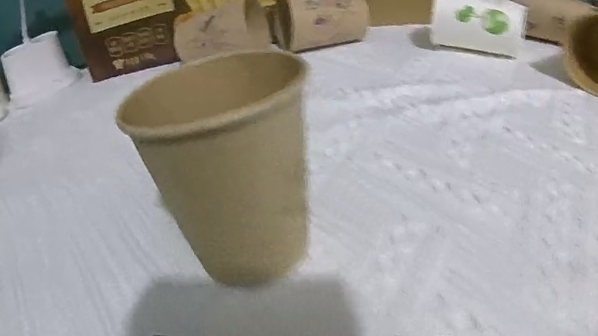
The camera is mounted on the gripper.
depth of the white textured cloth
Measure in mm. Just the number. 195
The plain brown paper cup width? Measure in mm. Just the number. 60
In the real world, how long is the plain brown paper cup? Measure in mm. Just the number. 100
